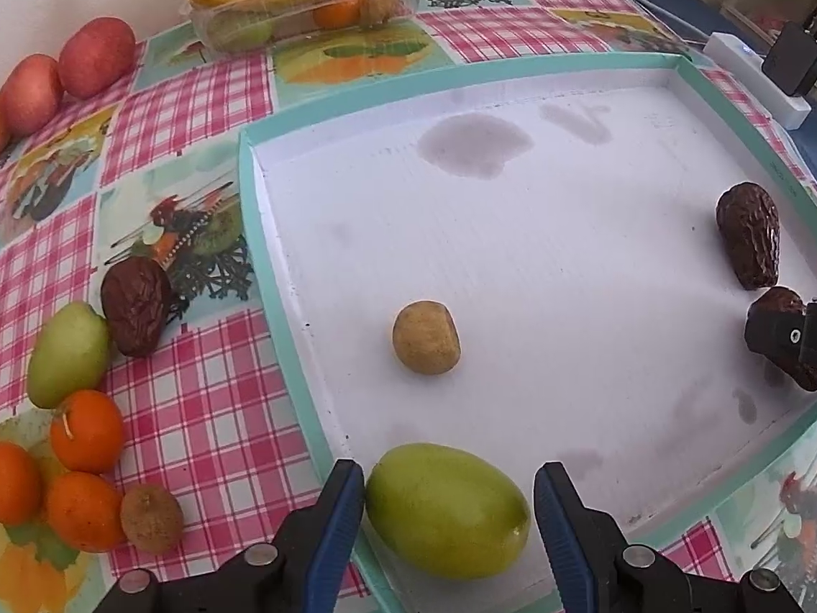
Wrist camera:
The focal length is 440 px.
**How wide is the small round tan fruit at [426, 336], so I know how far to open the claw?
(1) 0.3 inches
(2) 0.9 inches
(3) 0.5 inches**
(2) 0.9 inches

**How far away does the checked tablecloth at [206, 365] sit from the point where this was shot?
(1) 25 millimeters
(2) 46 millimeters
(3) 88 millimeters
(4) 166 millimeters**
(4) 166 millimeters

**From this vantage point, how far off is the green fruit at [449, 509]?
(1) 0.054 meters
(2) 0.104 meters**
(2) 0.104 meters

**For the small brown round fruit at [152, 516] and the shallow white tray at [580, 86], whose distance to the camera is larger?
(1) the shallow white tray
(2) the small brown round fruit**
(1) the shallow white tray

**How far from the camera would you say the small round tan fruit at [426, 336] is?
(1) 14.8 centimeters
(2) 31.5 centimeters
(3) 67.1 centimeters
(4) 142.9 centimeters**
(1) 14.8 centimeters

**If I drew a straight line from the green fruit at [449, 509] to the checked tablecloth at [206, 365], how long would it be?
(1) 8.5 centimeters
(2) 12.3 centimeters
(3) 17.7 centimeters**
(2) 12.3 centimeters

